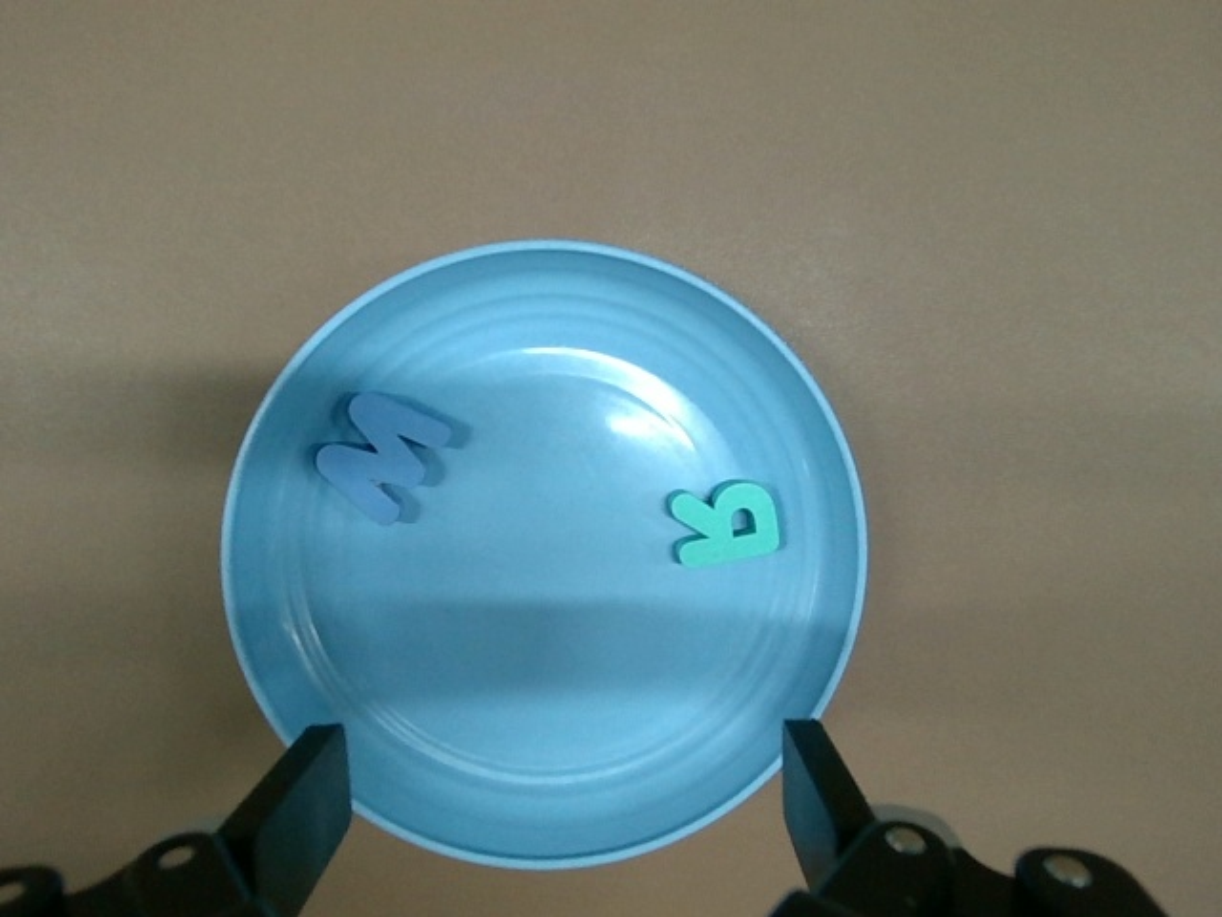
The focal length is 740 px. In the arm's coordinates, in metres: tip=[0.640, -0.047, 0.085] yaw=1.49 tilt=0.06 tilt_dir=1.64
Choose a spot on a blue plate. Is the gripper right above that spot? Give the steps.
Blue plate: at (562, 688)
Spot straight below the gripper: (565, 612)
Gap right in the image ≈ -0.002 m
Gap up in the image ≈ -0.026 m
Image right, in the arm's axes = (cos(yaw), sin(yaw)) = (cos(1.49), sin(1.49)) = (0.081, 0.997)
Image up, in the arm's axes = (-sin(yaw), cos(yaw)) = (-0.997, 0.081)
Move = gap right × image right + gap up × image up = -0.002 × (0.081, 0.997) + (-0.026) × (-0.997, 0.081) = (0.026, -0.004) m
Goal = tip + move = (0.640, -0.047) + (0.026, -0.004) = (0.666, -0.051) m
Length of the move = √(0.026² + (-0.004)²) = 0.026 m
Lined up (within 0.02 m)? 0.026 ≥ 0.02, so no
